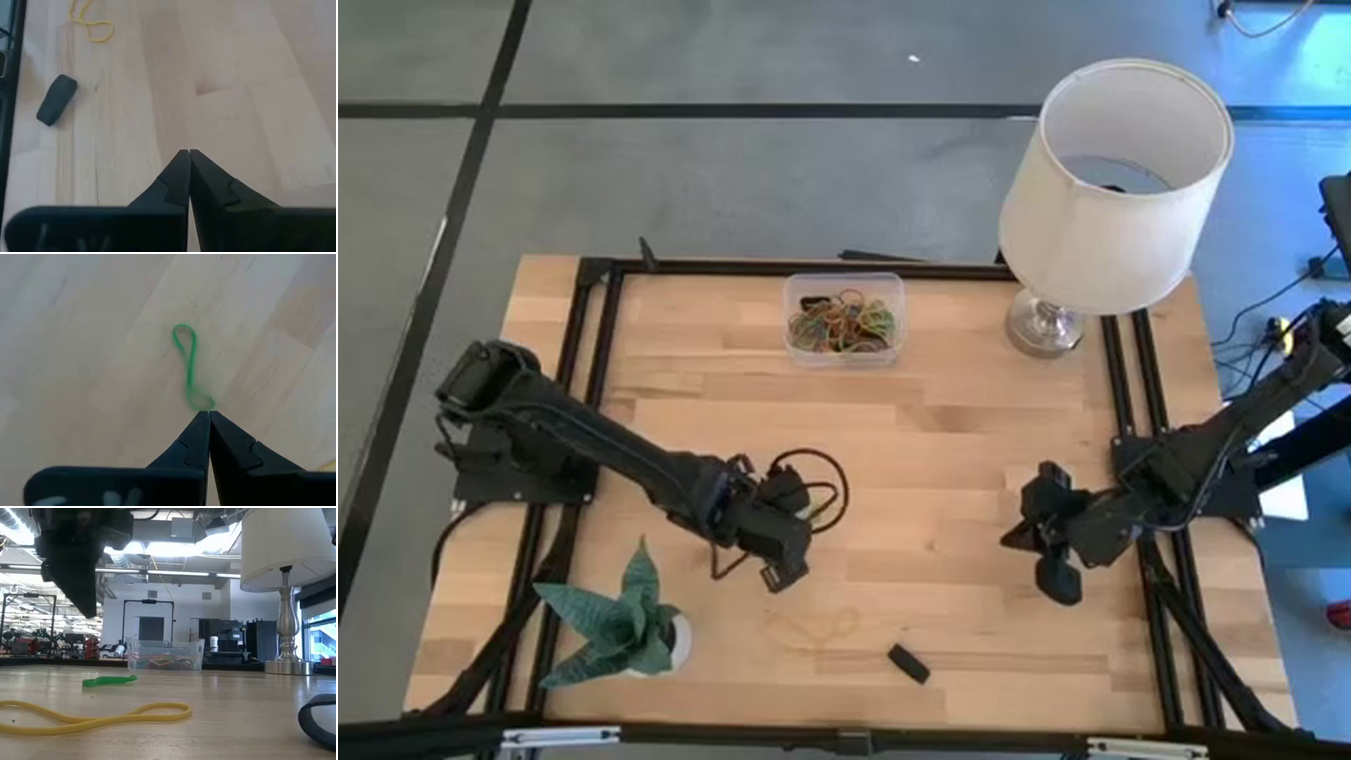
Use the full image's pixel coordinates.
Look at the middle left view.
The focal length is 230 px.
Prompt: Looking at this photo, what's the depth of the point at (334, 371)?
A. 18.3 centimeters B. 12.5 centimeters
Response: A

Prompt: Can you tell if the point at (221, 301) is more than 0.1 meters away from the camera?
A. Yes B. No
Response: A

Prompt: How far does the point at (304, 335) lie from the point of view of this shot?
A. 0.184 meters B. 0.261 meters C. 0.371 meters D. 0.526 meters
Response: A

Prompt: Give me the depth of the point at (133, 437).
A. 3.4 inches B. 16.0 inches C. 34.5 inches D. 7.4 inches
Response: D

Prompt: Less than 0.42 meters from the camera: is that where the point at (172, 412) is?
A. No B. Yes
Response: B

